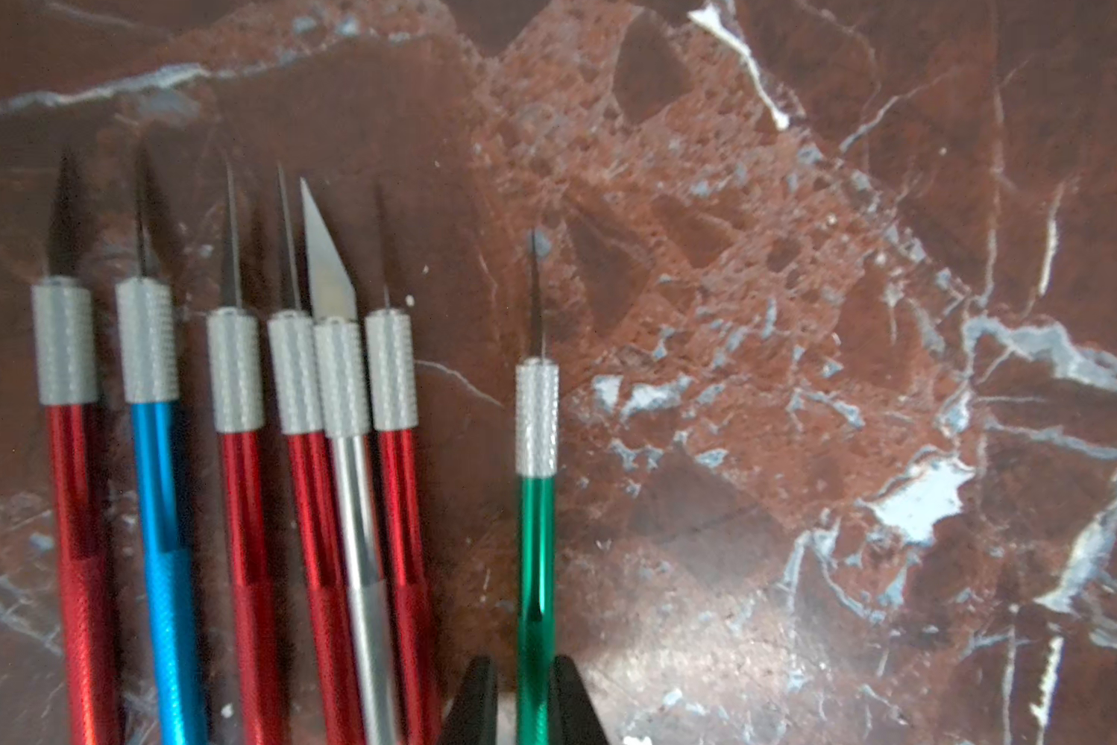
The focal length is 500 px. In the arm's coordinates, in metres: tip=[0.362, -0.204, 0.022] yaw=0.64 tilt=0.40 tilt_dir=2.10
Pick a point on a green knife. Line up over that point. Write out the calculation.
Green knife: pixel (537, 544)
Where the gripper would land: (520, 664)
Gap right in the picture ≈ 0.003 m
Gap up in the picture ≈ 0.024 m
Picture right, in the arm's axes = (cos(yaw), sin(yaw)) = (cos(0.64), sin(0.64)) = (0.802, 0.597)
Picture up, in the arm's axes = (-sin(yaw), cos(yaw)) = (-0.597, 0.802)
Move = gap right × picture right + gap up × picture up = 0.003 × (0.802, 0.597) + 0.024 × (-0.597, 0.802) = (-0.012, 0.021) m
Goal = tip + move = (0.362, -0.204) + (-0.012, 0.021) = (0.350, -0.183) m
Distance to move = √((-0.012)² + 0.021²) = 0.024 m
Lined up already (within 0.02 m)? 0.024 ≥ 0.02, so no
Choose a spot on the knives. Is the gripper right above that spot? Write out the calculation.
Knives: pixel (247, 532)
Where the gripper would land: (520, 664)
Gap right in the picture ≈ -0.052 m
Gap up in the picture ≈ 0.027 m
Picture right, in the arm's axes = (cos(yaw), sin(yaw)) = (cos(0.64), sin(0.64)) = (0.802, 0.597)
Picture up, in the arm's axes = (-sin(yaw), cos(yaw)) = (-0.597, 0.802)
Move = gap right × picture right + gap up × picture up = -0.052 × (0.802, 0.597) + 0.027 × (-0.597, 0.802) = (-0.058, -0.009) m
Goal = tip + move = (0.362, -0.204) + (-0.058, -0.009) = (0.304, -0.213) m
Distance to move = √((-0.058)² + (-0.009)²) = 0.059 m
Lined up (within 0.02 m)? 0.059 ≥ 0.02, so no
